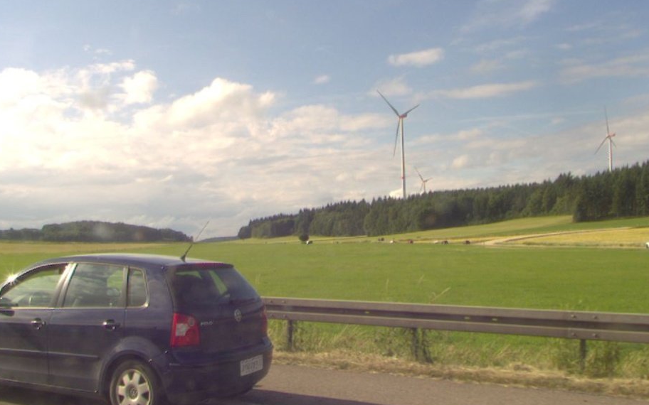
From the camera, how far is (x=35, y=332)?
20.4 ft

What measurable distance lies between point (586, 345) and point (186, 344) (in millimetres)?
4919

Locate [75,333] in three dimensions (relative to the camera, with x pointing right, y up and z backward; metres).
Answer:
(-2.22, -1.12, -6.00)

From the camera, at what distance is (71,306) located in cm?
606

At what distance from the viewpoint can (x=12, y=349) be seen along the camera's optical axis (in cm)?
632

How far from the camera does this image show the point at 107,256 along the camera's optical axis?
6.25 m

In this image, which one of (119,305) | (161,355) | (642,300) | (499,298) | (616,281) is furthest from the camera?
(616,281)

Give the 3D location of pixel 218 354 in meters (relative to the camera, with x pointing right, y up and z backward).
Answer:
(-0.89, -1.23, -5.72)

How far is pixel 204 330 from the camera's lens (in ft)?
18.6

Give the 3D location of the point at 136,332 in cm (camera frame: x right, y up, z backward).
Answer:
(-159, -105, -572)

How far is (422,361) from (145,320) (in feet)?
14.0

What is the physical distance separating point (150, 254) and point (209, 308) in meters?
1.44

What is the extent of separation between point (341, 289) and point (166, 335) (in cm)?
4721

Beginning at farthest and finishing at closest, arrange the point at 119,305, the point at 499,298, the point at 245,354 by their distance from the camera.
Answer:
the point at 499,298 > the point at 119,305 > the point at 245,354

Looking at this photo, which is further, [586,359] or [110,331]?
[586,359]

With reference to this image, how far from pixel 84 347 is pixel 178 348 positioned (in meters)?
1.02

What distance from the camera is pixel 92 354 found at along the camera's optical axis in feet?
19.3

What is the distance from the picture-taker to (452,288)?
171ft

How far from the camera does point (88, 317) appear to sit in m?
6.02

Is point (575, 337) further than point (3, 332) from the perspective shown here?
Yes

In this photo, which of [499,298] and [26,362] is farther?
[499,298]

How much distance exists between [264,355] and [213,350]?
2.25 ft

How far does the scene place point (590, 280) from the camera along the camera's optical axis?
58735 millimetres
